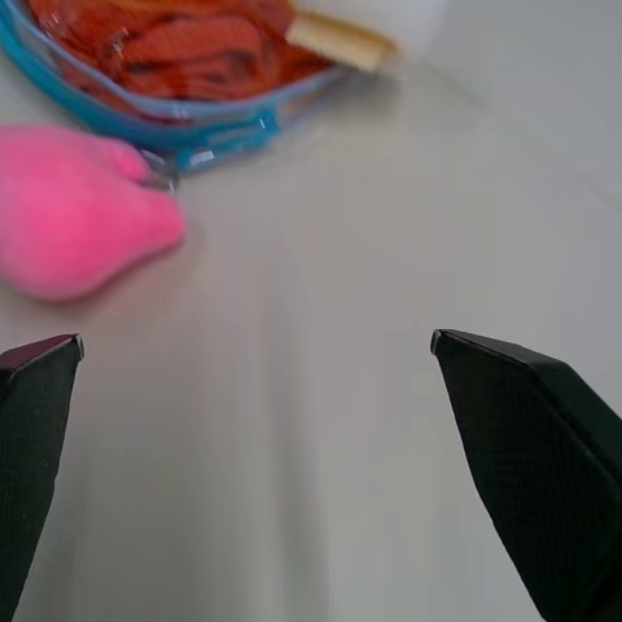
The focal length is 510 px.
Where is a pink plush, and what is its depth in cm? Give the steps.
Pixel: (55, 213)
Opposite edges: (18, 125), (103, 282)
Size in the image = sqrt((103 - 18)**2 + (282 - 125)**2) = 179 px
Real size ~ 7.1 cm
Distance from the camera = focal length * real size / size in the image = 510 * 7.1 / 179 = 20.2 cm
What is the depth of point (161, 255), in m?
0.25
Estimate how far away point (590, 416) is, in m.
0.07
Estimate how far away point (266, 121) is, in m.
0.26
